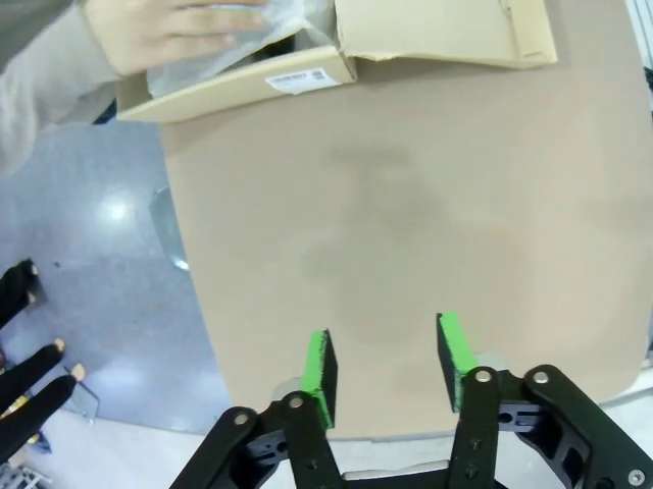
### Is it more than 30 cm from the camera to pixel (219, 231)?
Yes.

### Report the depth value at pixel (562, 426). Give it in centimeters. No need to be exact.
8 cm.

### What's the depth of pixel (359, 196) in this frame in centimeters? No need to be exact.
39 cm.

### How far is pixel (273, 446) from where the picture was taken in centimeters? No need to be exact.
9 cm.

### What is the depth value of pixel (629, 101) in centimeters? No need to be exact.
30 cm.

